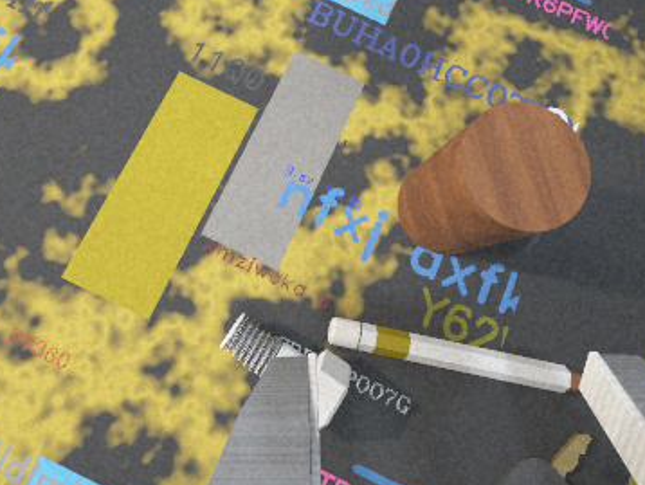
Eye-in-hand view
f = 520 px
(1) aim check on the cylinder, tolerance 50 mm
Return a boolean.
Solution: true
(2) On which side, left or right, of the fingers is the bolt?
Solution: left
(3) How far away is the pencil from the hand's fingertips?
Solution: 93 mm
(4) What is the remaining forward travel for the fingers to reach the cylinder?
Solution: 55 mm
